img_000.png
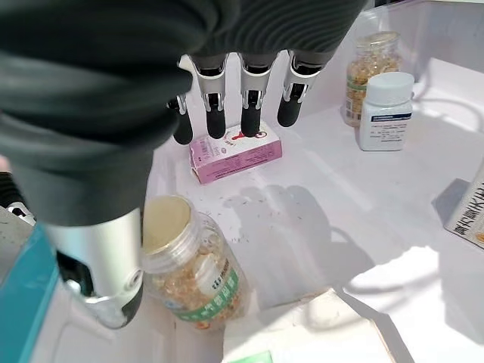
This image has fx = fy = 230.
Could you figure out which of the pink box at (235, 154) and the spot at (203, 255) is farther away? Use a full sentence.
Of the pink box at (235, 154) and the spot at (203, 255), the camera is farther from the pink box at (235, 154).
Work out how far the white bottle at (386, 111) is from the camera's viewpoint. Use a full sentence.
The z-distance from the camera to the white bottle at (386, 111) is 22 cm.
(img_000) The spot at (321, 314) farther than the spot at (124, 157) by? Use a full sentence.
From the viewpoint, the spot at (321, 314) is farther than the spot at (124, 157) by approximately 7 cm.
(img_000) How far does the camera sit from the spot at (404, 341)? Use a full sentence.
The camera is separated from the spot at (404, 341) by 13 cm.
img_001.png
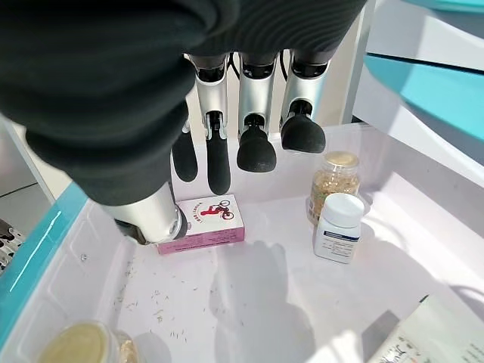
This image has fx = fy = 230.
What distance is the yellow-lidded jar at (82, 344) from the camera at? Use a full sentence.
From the lens, the yellow-lidded jar at (82, 344) is about 13 cm away.
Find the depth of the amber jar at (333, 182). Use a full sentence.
Measured from the camera, the amber jar at (333, 182) is 28 cm away.
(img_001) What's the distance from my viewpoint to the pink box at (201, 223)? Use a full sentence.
The range from the camera to the pink box at (201, 223) is 29 cm.
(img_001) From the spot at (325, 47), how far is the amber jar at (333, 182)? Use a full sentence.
The real-world distance between the spot at (325, 47) and the amber jar at (333, 182) is approximately 22 cm.
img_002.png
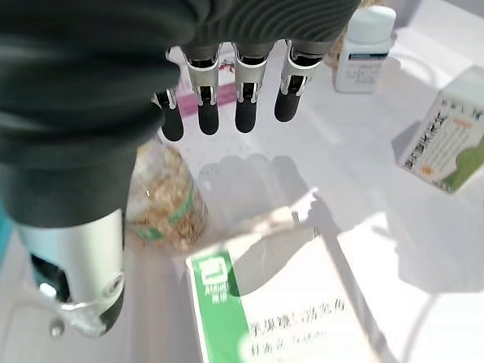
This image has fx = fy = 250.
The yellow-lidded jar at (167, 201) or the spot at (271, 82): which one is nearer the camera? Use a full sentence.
Between the yellow-lidded jar at (167, 201) and the spot at (271, 82), the one closer to the camera is the yellow-lidded jar at (167, 201).
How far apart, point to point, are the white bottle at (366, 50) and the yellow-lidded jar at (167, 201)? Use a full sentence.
From the white bottle at (366, 50) to the yellow-lidded jar at (167, 201) it is 23 cm.
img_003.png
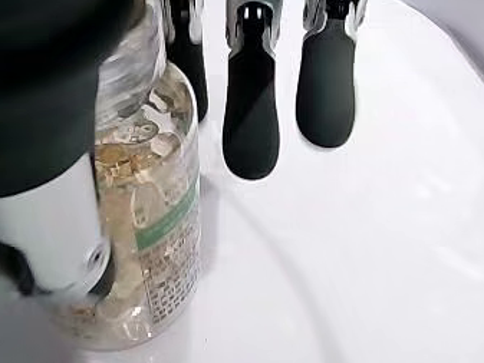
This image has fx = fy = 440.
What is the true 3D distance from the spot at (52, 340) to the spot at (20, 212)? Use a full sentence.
Taking depth into account, the spot at (52, 340) and the spot at (20, 212) are 8 cm apart.
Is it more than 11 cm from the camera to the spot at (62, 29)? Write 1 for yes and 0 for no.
0
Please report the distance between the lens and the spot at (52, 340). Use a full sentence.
The distance from the camera to the spot at (52, 340) is 13 cm.
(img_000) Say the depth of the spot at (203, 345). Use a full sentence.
Looking through the camera, the spot at (203, 345) is about 16 cm away.
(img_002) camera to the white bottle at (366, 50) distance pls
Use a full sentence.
The white bottle at (366, 50) lies at roughly 24 cm from the camera.
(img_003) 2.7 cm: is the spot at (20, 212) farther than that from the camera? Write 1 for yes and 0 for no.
1
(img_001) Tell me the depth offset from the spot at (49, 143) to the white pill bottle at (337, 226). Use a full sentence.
The additional distance from the camera to the white pill bottle at (337, 226), beyond the spot at (49, 143), is 20 cm.
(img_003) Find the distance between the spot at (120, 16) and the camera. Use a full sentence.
The spot at (120, 16) sits 5 cm from the camera.
